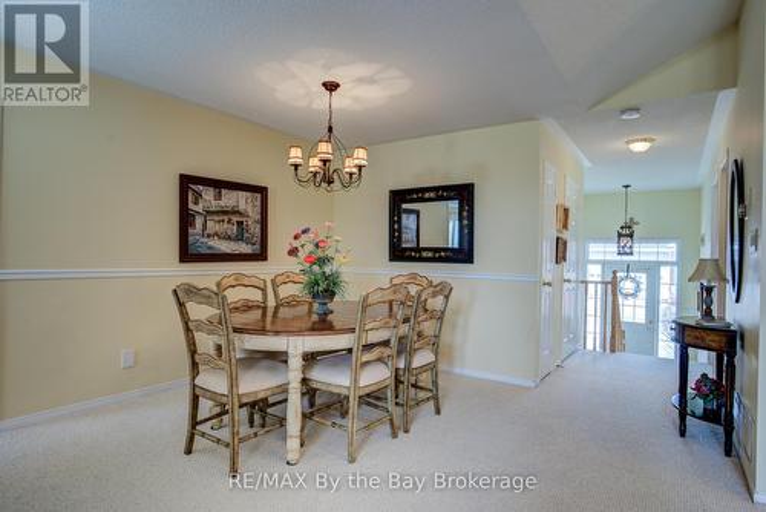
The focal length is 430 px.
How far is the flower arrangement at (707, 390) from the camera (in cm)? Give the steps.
Opposite edges: (694, 380), (722, 399)
Physical size ≈ 22.4 cm
Size in the image = √((722 − 694)² + (399 − 380)²) = 34 px
Distance from the camera = focal length × physical size / size in the image = 430 × 22.4 / 34 = 283.3 cm
